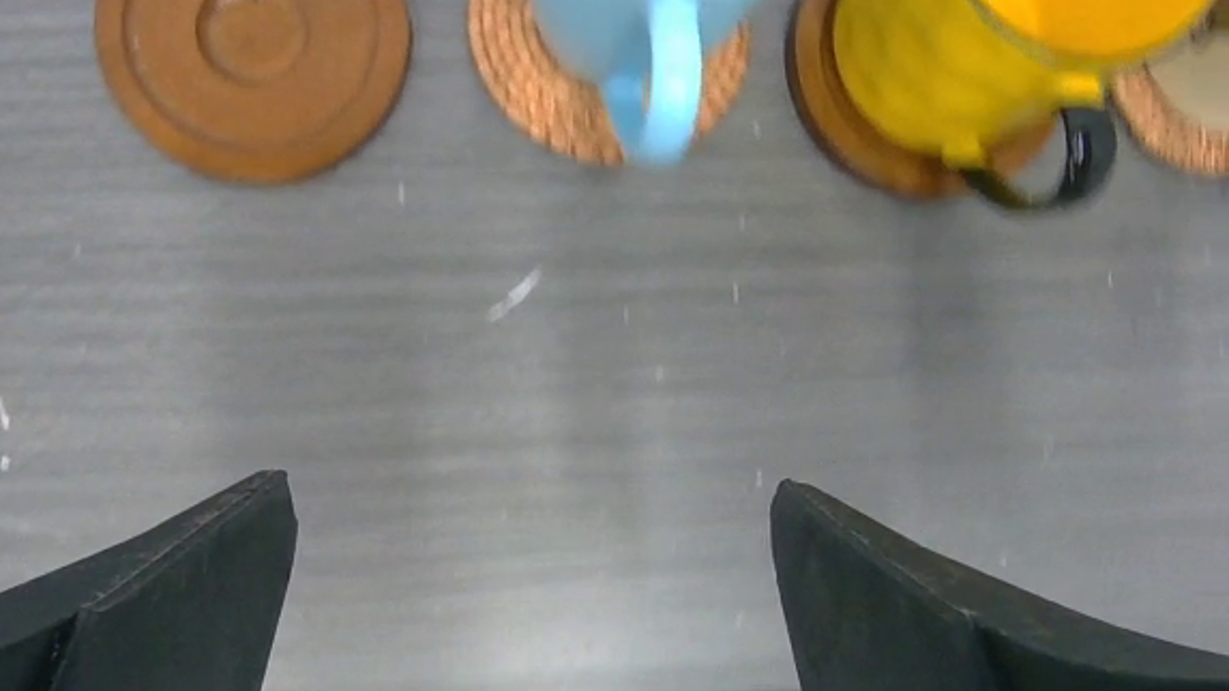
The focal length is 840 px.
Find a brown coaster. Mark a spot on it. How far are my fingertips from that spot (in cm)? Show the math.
Where the fingertips would meet: at (530, 494), depth ≈ 14.9 cm
Brown coaster: at (249, 7), depth ≈ 30.0 cm
Ahead = object depth − fingertip depth = 30.0 − 14.9 = 15.1 cm
Right of the fingertips ≈ -10.3 cm
Down from the fingertips ≈ -15.8 cm
Straight-line distance = √(ahead² + right² + down²) = √(15.1² + (-10.3)² + (-15.8)²) = 24.2 cm
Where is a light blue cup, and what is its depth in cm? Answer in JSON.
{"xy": [631, 24], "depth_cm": 22.9}
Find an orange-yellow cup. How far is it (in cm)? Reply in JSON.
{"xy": [987, 13], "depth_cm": 23.0}
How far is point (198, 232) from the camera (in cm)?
30.2
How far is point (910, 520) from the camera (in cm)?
31.9
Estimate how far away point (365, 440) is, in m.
0.30
